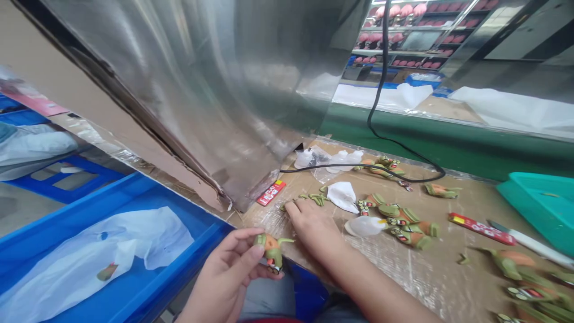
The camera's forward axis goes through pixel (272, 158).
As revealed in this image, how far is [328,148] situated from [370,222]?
29.4 centimetres

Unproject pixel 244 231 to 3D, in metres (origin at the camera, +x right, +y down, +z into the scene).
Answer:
(-0.039, 0.136, 0.196)

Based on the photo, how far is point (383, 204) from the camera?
29.7cm

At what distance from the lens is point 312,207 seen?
0.812 feet

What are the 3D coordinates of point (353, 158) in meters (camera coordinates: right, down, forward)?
(0.200, 0.003, 0.343)

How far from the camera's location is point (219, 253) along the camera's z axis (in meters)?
0.177

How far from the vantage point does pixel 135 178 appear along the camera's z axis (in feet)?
1.744

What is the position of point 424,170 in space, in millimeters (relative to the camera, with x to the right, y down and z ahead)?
(429, 47, 392)

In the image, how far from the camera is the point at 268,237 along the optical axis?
184mm

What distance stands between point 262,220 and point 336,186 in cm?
19.8

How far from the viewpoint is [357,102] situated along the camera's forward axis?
0.709 m

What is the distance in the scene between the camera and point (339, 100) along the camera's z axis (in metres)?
0.729

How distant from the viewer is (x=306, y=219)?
226 mm

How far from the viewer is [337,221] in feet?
0.954

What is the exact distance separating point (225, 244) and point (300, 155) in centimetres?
27.4

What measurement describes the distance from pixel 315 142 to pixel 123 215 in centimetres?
73.6
